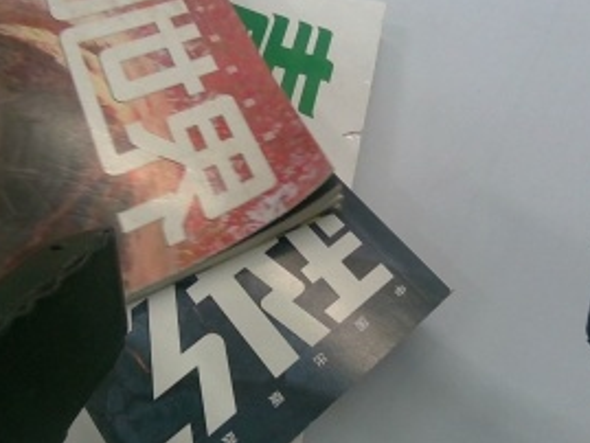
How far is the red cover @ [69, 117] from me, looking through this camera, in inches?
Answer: Looks like 4.8 in.
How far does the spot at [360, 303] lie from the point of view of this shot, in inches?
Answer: The depth is 4.7 in.
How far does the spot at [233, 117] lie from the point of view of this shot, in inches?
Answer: 5.5 in from the camera.
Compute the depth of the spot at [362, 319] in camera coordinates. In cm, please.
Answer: Roughly 11.7 cm.
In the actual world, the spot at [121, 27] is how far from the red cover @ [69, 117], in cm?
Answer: About 4.5 cm apart.
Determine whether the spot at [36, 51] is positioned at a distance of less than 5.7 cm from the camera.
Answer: no
